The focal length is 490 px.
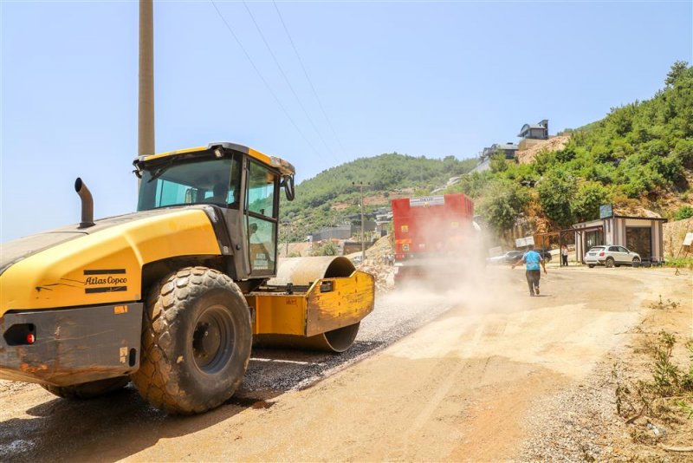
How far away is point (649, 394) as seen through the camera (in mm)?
4941

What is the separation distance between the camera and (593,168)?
5497 centimetres

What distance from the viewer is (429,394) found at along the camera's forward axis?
16.5 feet

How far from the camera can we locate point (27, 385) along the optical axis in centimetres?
611

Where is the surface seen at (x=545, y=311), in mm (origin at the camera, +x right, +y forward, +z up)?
(4566, 11156, -1840)

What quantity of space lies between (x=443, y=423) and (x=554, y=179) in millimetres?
51141

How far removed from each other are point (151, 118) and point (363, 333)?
741 cm

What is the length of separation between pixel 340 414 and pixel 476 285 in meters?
12.6

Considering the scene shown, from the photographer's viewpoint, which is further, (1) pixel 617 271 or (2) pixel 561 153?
(2) pixel 561 153

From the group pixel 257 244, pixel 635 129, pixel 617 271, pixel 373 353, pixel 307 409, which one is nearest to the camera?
pixel 307 409

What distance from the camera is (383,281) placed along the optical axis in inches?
760

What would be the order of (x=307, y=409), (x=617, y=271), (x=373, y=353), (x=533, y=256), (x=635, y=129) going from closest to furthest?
1. (x=307, y=409)
2. (x=373, y=353)
3. (x=533, y=256)
4. (x=617, y=271)
5. (x=635, y=129)

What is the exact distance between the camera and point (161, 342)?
4.03 metres

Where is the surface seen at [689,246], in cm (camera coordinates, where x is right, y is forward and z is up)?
(2437, 3447, -108)

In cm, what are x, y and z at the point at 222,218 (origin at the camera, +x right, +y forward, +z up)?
(-136, 531, 15)

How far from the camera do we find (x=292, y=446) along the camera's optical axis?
3.77 m

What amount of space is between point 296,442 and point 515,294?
42.1 ft

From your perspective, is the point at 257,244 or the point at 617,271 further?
the point at 617,271

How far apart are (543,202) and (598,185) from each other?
5.38 meters

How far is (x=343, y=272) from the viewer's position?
7820 millimetres

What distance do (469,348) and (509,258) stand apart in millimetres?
33774

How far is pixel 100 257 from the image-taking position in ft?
12.4

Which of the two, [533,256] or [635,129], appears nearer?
[533,256]
